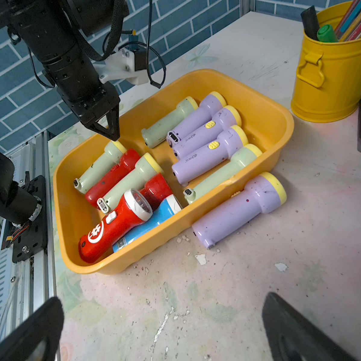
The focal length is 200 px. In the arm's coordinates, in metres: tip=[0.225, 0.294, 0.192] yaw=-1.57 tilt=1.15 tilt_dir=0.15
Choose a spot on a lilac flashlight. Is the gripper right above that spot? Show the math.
Lilac flashlight: at (237, 209)
Going straight down, the gripper lands at: (208, 334)
Offset right in the picture: about 0.059 m
Offset up in the picture: about 0.121 m
Picture right, in the arm's axes = (cos(yaw), sin(yaw)) = (cos(-1.57), sin(-1.57)) = (0.001, -1.000)
Picture up, in the arm's axes = (-sin(yaw), cos(yaw)) = (1.000, 0.001)
Move = offset right * picture right + offset up * picture up = 0.059 * (0.001, -1.000) + 0.121 * (1.000, 0.001) = (0.121, -0.059) m
New position = tip + move = (0.225, 0.294) + (0.121, -0.059) = (0.346, 0.235) m
Distance to move = sqrt(0.121^2 + (-0.059)^2) = 0.135 m
Lined up (within 0.02 m)? 0.135 >= 0.02, so no
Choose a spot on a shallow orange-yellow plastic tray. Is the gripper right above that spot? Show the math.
Shallow orange-yellow plastic tray: at (283, 125)
Going straight down, the gripper lands at: (208, 334)
Offset right in the picture: about 0.137 m
Offset up in the picture: about 0.209 m
Picture right, in the arm's axes = (cos(yaw), sin(yaw)) = (cos(-1.57), sin(-1.57)) = (0.001, -1.000)
Picture up, in the arm's axes = (-sin(yaw), cos(yaw)) = (1.000, 0.001)
Move = offset right * picture right + offset up * picture up = 0.137 * (0.001, -1.000) + 0.209 * (1.000, 0.001) = (0.209, -0.137) m
New position = tip + move = (0.225, 0.294) + (0.209, -0.137) = (0.434, 0.157) m
Distance to move = sqrt(0.209^2 + (-0.137)^2) = 0.250 m
Lined up (within 0.02 m)? 0.250 >= 0.02, so no
